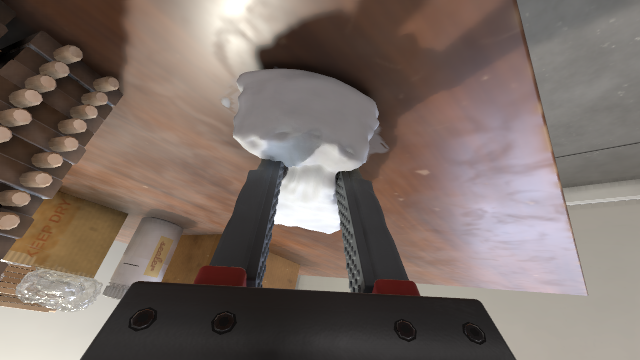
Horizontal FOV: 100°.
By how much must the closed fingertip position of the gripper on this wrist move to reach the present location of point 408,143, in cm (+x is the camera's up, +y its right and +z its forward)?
(1.0, 6.4, 0.8)

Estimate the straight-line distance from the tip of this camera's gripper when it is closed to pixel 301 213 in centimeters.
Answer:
4.8

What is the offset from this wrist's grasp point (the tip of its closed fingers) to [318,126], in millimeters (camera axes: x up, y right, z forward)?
(10, 6, -49)

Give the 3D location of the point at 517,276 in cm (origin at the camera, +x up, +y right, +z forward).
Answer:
(-14.3, 29.3, 40.1)

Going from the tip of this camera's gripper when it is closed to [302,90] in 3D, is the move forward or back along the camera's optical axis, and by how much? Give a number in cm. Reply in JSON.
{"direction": "back", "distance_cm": 4.1}

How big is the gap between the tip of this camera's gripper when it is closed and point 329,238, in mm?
266

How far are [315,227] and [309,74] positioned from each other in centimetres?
12.7

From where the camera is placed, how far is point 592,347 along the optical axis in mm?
1181

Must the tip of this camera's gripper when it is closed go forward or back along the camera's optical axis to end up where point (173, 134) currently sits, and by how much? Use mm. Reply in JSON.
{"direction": "forward", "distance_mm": 55}

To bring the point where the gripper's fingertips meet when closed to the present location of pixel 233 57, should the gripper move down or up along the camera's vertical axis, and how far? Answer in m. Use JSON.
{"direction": "up", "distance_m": 0.050}

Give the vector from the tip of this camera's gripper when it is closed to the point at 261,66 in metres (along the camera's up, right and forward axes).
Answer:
(0.046, -0.025, -0.025)

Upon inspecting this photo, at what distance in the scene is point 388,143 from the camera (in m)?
0.180

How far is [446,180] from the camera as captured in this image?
0.676 feet

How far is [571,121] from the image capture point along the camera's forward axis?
43.04 inches

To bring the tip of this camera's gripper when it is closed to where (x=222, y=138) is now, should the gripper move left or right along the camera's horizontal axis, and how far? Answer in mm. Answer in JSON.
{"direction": "left", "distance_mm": 71}

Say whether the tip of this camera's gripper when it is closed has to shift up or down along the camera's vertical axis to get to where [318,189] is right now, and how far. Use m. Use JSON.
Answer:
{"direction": "down", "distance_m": 0.019}

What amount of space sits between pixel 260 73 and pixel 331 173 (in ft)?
0.200

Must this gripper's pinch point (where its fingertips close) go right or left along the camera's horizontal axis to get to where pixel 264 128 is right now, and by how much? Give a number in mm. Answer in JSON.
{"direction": "left", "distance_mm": 18}

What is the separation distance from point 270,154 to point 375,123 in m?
0.055

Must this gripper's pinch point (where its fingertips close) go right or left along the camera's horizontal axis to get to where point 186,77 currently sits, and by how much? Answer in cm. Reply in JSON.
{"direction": "left", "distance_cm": 7.3}
